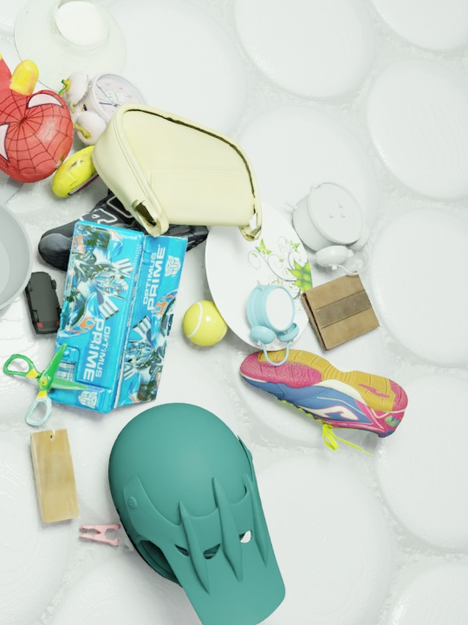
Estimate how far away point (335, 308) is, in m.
1.220
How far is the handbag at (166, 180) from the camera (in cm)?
108.0
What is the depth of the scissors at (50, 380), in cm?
104.9
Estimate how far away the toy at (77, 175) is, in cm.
112.1
